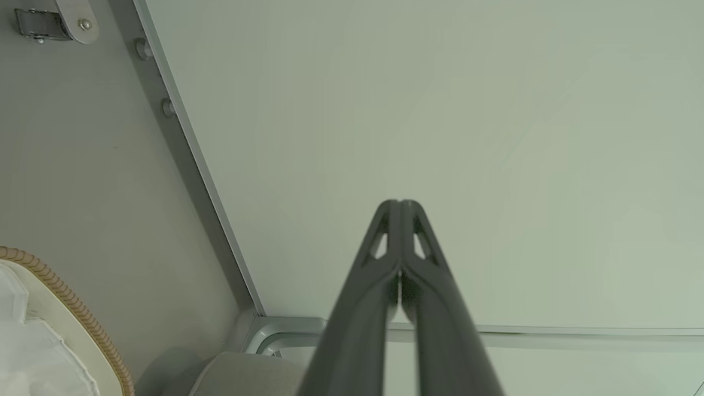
further back: the point at [33, 353] or the point at [255, 92] - The point at [255, 92].
distance between the point at [321, 291] and the point at [255, 92] - 49.4 cm.
the point at [70, 132] observed depth - 56.2 cm.
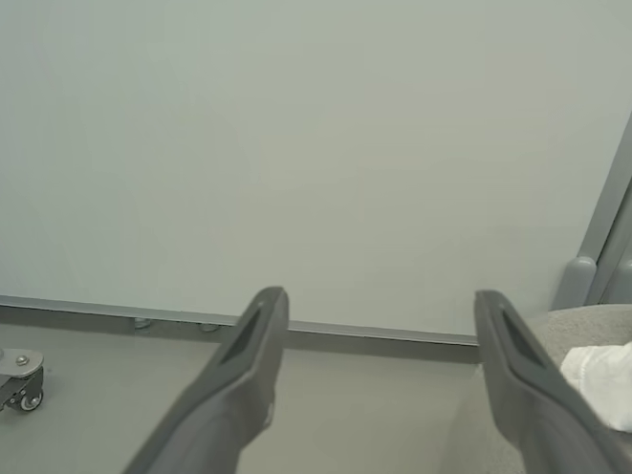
further back: the point at [565, 71] or the point at [146, 127] - The point at [146, 127].
distance between the point at [628, 64] and the point at [264, 97] - 41.4 cm.
the point at [628, 64] observed depth - 49.3 cm.
